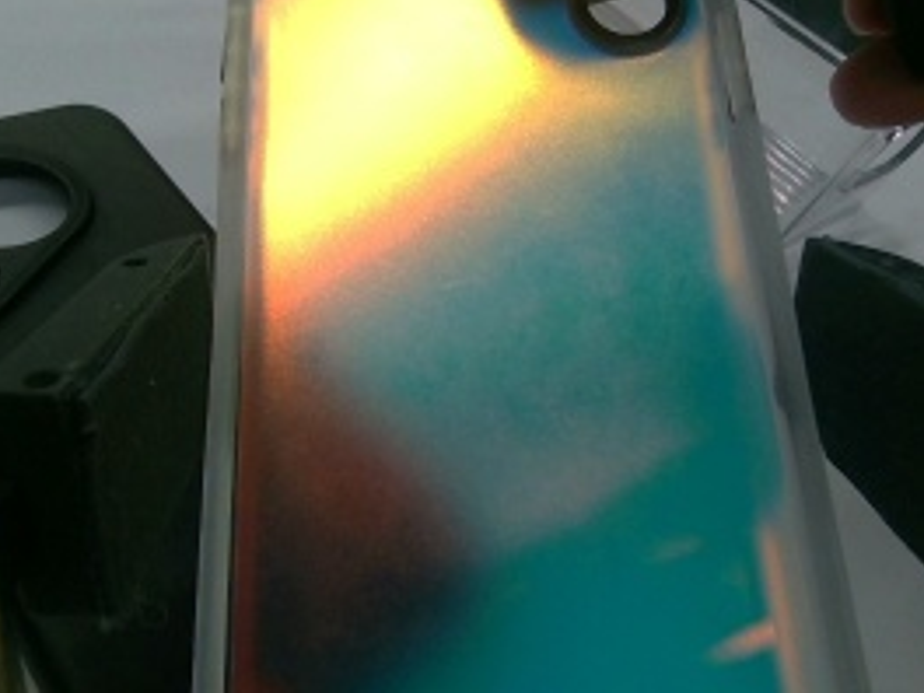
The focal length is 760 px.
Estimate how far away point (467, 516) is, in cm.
8.2
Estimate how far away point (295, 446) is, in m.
0.085
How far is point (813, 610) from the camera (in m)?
0.079
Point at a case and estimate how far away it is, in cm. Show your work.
Pixel: (505, 341)
Endpoints: (222, 273), (782, 273)
Size in pixels = 782 − 222 = 560 px
Actual size ≈ 6.6 cm
Depth = focal length × actual size ÷ size in pixels = 760 × 6.6 ÷ 560 = 9.0 cm
